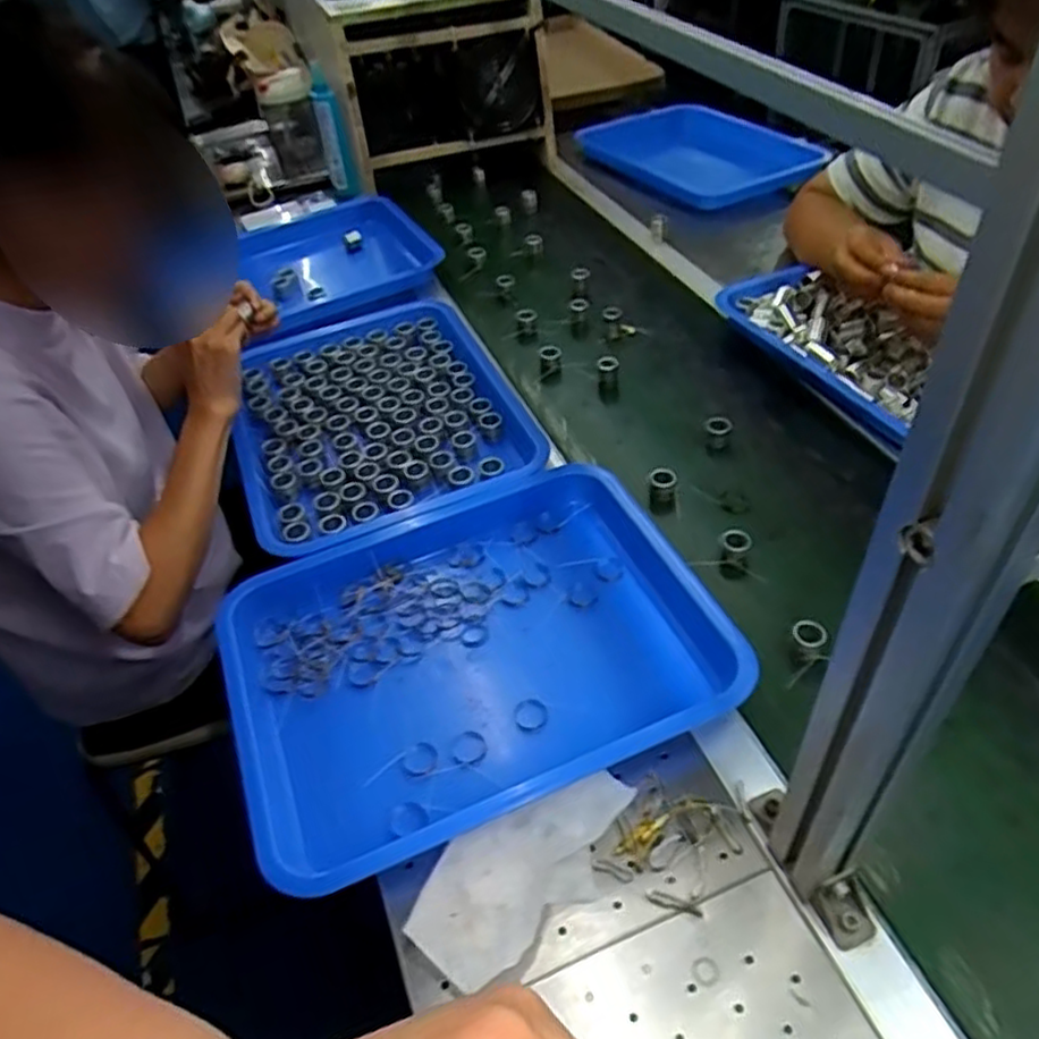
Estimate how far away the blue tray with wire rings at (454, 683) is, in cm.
63.2
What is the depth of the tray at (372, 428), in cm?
86.7
